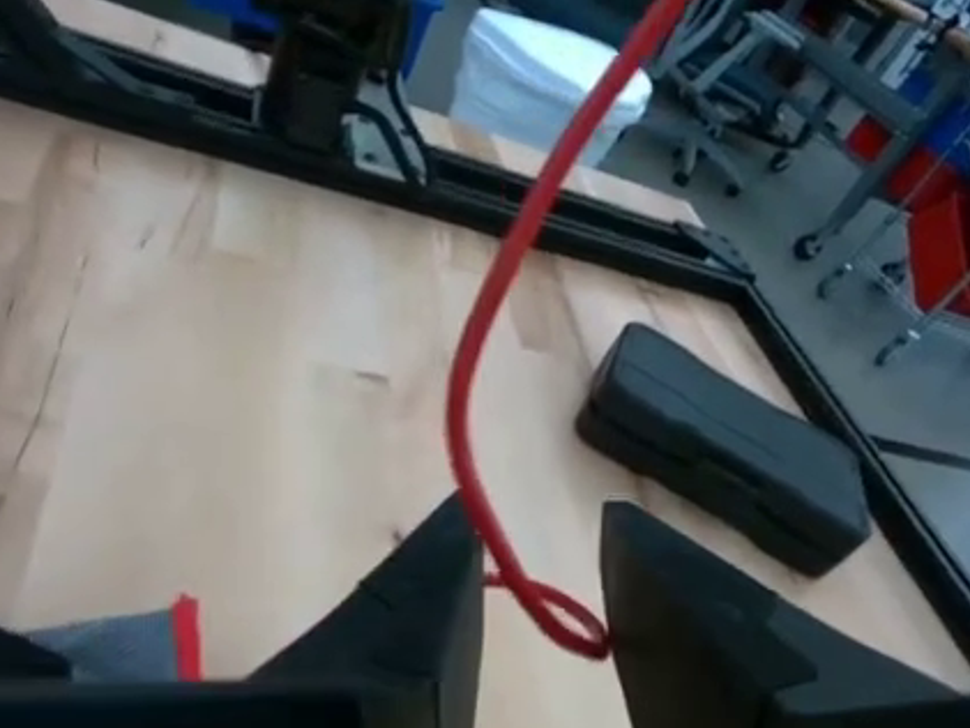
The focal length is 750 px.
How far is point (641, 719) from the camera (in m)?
0.088
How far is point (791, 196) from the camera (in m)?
3.826
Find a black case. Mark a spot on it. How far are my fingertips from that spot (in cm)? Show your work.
Where the fingertips would meet: pixel (548, 527), depth ≈ 10.9 cm
Black case: pixel (673, 420), depth ≈ 37.7 cm
Ahead = object depth − fingertip depth = 37.7 − 10.9 = 26.8 cm
Right of the fingertips ≈ 9.0 cm
Down from the fingertips ≈ -0.8 cm
Distance = √(ahead² + right² + down²) = √(26.8² + 9.0² + (-0.8)²) = 28.3 cm
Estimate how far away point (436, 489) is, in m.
0.330
